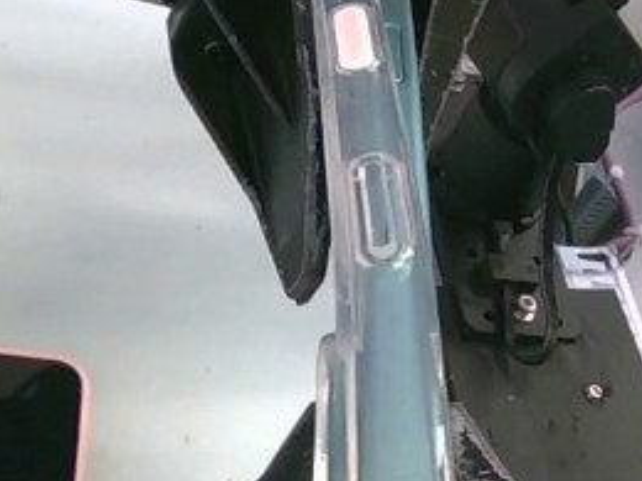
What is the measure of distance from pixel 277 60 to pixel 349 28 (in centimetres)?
9.5

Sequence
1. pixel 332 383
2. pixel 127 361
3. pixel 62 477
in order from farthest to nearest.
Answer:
pixel 127 361 > pixel 62 477 > pixel 332 383

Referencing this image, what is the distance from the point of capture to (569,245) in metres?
0.550

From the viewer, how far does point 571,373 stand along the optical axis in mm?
476

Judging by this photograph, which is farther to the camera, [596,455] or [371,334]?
[596,455]

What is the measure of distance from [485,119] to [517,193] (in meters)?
0.043

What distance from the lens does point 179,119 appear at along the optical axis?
1.691 feet

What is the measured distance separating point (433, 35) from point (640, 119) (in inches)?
18.70

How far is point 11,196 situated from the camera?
44.8 centimetres

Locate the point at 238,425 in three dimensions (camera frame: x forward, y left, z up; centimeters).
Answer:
(40.3, 3.4, -7.8)

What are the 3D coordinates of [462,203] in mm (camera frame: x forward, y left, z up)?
(508, -75, 19)

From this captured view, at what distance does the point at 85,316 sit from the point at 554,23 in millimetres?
242

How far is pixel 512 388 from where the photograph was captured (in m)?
0.458

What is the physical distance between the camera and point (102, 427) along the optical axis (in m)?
0.385

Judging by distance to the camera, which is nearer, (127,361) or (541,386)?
(127,361)

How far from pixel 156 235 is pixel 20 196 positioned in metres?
0.062

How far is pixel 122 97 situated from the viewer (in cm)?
51.4

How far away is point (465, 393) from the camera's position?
449 millimetres

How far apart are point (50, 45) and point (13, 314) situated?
17.6 centimetres

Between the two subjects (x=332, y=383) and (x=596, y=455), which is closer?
(x=332, y=383)

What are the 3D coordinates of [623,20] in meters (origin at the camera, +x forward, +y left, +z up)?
(0.422, -0.134, 0.097)

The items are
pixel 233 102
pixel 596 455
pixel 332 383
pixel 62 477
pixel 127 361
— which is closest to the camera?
pixel 332 383

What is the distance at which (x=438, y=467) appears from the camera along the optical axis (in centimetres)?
9.2
